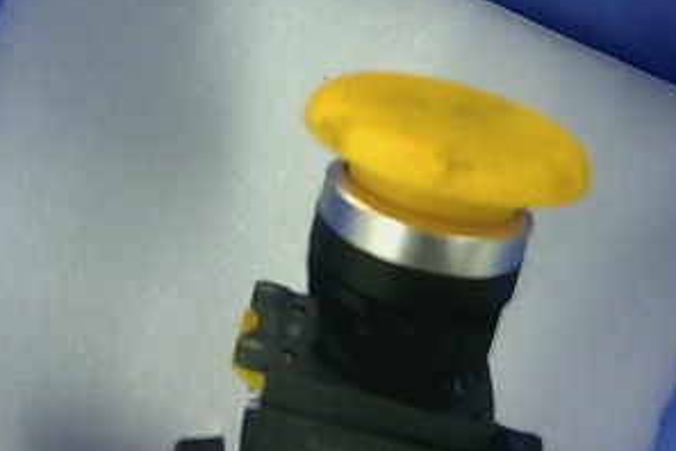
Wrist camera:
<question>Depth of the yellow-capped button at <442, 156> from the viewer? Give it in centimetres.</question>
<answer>14.5 cm.</answer>
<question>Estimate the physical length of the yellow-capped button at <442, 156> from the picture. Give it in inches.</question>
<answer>1.6 in.</answer>
